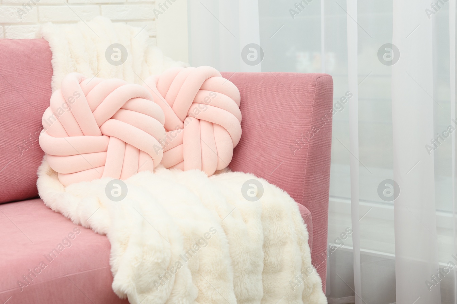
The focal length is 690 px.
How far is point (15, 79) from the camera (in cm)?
199.9
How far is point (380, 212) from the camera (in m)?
2.169
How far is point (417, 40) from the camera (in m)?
2.006
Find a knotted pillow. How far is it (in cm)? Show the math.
Location: (101, 129)
Endpoints: (42, 131), (163, 128)
Size in pixels = √((163 − 42)² + (131 − 128)²) = 121 px
True size ≈ 33.5 cm
Distance from the camera = focal length × true size / size in pixels = 690 × 33.5 / 121 = 191.0 cm
